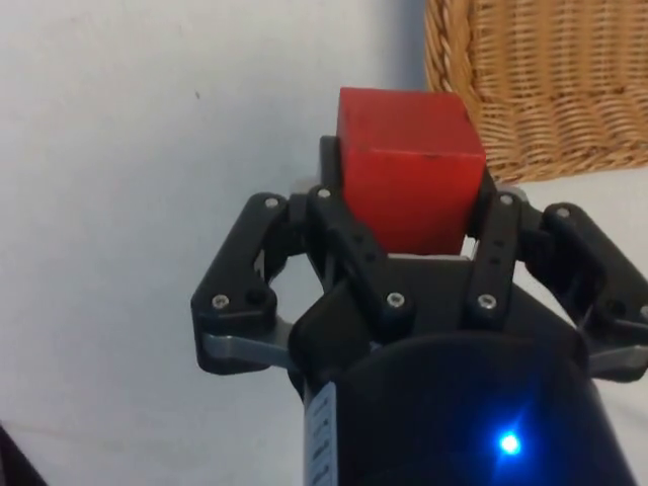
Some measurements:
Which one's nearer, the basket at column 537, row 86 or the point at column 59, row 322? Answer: basket at column 537, row 86
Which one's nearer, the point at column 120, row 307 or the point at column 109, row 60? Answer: point at column 109, row 60
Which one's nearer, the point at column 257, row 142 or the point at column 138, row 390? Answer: point at column 257, row 142
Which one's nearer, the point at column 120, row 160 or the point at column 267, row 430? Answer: point at column 120, row 160
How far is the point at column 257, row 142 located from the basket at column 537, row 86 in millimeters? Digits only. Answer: 192
